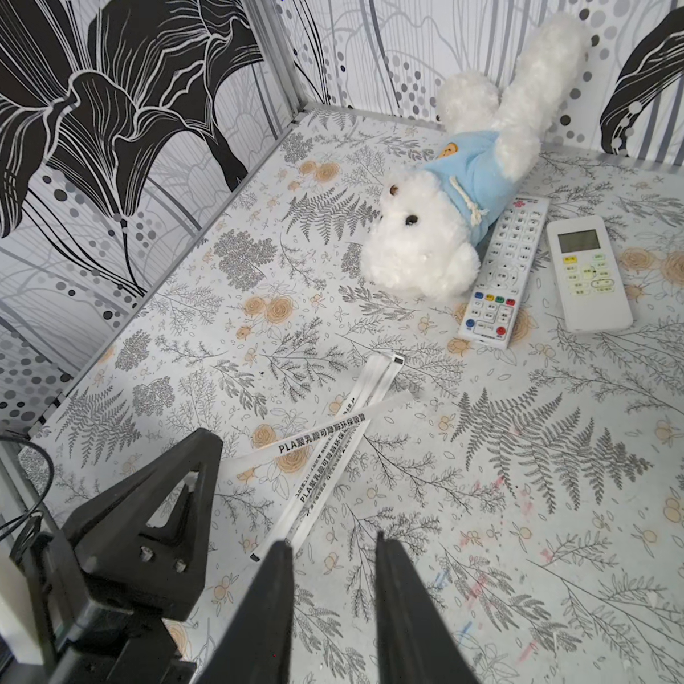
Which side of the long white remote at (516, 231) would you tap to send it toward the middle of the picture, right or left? right
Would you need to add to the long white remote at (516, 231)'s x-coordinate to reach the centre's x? no
